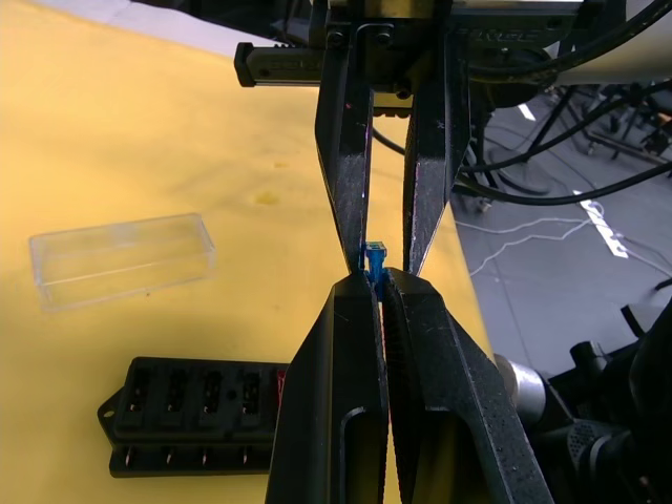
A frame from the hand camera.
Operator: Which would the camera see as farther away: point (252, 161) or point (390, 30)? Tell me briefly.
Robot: Probably point (252, 161).
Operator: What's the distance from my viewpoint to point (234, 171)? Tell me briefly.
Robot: About 0.335m.
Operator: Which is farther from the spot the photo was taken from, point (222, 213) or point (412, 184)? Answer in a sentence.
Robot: The more distant is point (222, 213).
